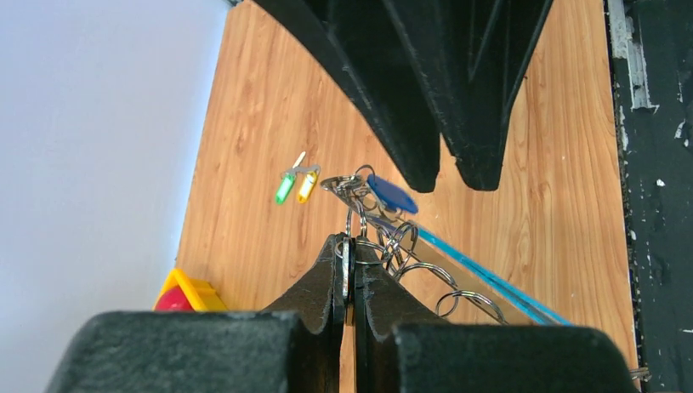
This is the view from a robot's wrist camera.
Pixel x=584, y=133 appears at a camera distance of 31.6 cm.
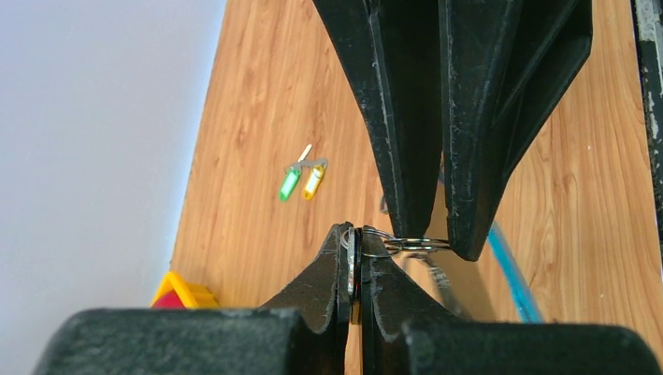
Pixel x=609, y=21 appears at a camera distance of 33.3 cm.
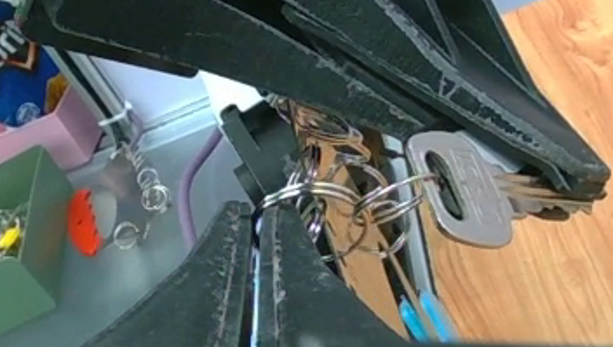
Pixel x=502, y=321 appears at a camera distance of 45.5 cm.
